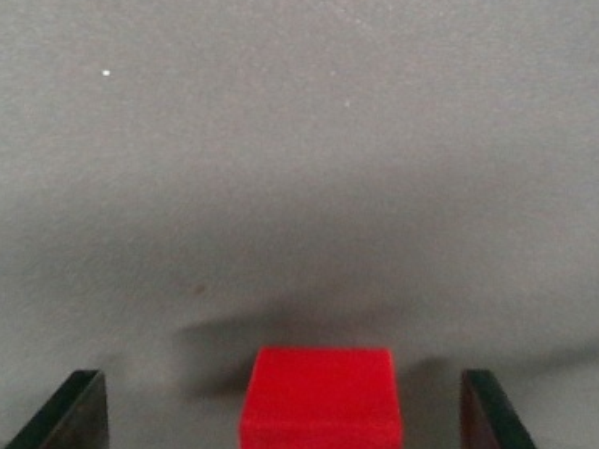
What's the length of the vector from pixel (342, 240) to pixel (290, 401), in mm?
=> My estimate is 42 mm.
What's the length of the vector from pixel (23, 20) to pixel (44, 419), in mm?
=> My estimate is 92 mm.
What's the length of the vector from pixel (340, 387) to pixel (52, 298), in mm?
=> My estimate is 80 mm.
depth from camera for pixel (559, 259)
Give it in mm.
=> About 158 mm from the camera.
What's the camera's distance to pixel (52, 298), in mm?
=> Approximately 167 mm.
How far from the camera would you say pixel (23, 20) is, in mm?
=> Around 148 mm.
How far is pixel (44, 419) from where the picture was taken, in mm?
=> Approximately 131 mm.
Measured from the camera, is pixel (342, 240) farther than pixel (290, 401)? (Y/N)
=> Y.
